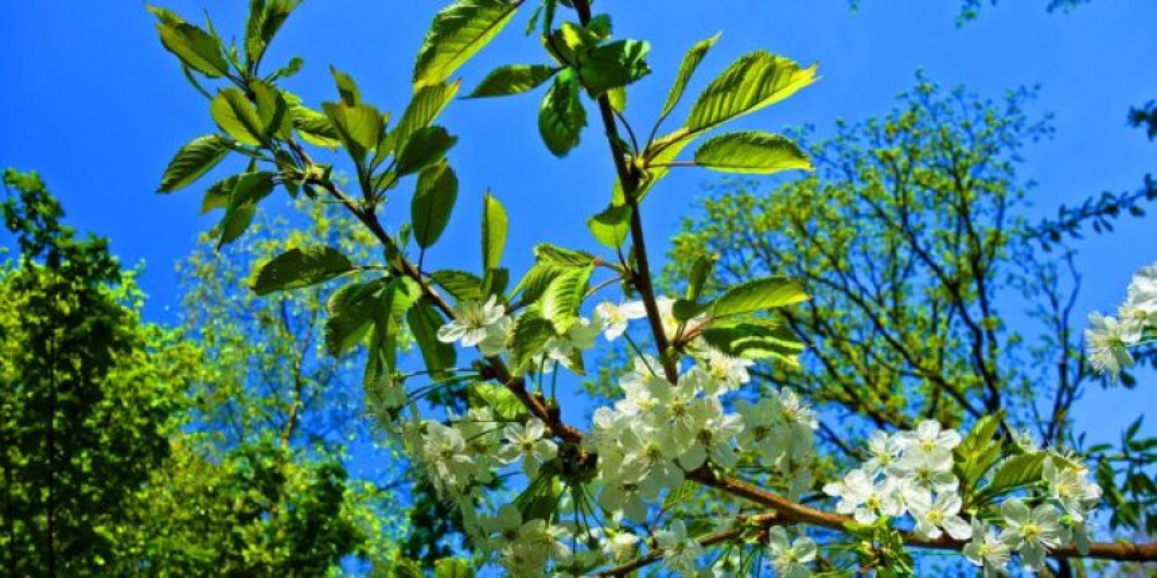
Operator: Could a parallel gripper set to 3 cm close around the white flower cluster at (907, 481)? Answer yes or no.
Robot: No
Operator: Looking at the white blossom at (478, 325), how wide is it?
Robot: 2.8 cm
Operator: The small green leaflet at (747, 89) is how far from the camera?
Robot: 51.5 cm
